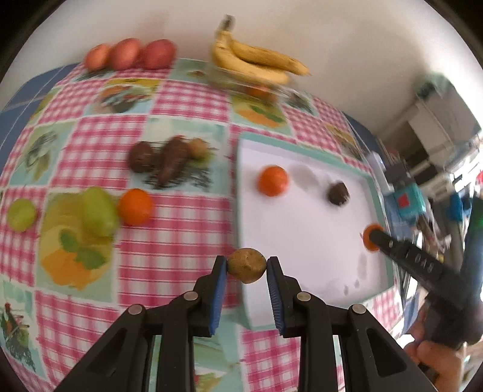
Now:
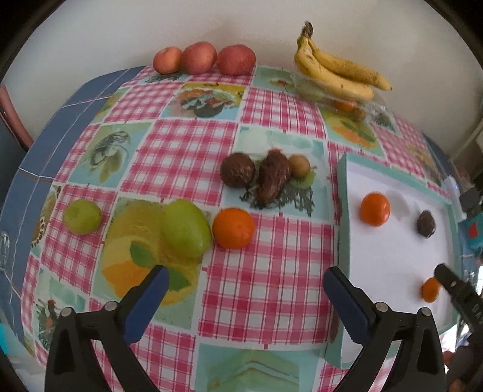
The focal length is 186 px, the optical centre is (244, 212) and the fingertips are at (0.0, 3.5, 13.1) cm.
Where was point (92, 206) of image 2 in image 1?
[28, 204]
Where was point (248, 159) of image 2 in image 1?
[148, 147]
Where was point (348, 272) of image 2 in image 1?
[242, 239]
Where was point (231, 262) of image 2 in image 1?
[138, 237]
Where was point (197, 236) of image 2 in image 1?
[106, 217]
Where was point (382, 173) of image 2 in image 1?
[285, 149]
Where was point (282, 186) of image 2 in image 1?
[178, 167]
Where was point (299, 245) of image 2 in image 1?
[198, 218]
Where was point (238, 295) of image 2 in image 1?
[147, 267]
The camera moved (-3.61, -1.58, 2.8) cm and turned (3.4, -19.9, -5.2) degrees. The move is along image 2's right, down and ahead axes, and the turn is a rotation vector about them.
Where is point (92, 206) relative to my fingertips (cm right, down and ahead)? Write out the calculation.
In image 1: (28, 204)
Lens distortion: too large to triangulate
Estimated depth ≈ 14.6 cm
Right of the camera ≈ -15.9 cm
Down from the camera ≈ -0.6 cm
From the fingertips = (right, down, depth) - fingertips = (-15.9, -0.6, 14.6) - (0.0, 3.5, 13.1) = (-15.9, -4.1, 1.5) cm
Between the fingers? no
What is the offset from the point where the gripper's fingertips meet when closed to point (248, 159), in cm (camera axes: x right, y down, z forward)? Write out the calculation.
In image 1: (148, 147)
Lens distortion: too large to triangulate
Estimated depth ≈ 18.0 cm
Right of the camera = (x - centre x) · depth / focal length = (248 - 244) · 18.0 / 186 = 0.4 cm
Down from the camera = (y - centre y) · depth / focal length = (159 - 212) · 18.0 / 186 = -5.1 cm
From the fingertips = (right, down, depth) - fingertips = (0.4, -5.1, 18.0) - (0.0, 3.5, 13.1) = (0.4, -8.6, 4.9) cm
Between the fingers? no
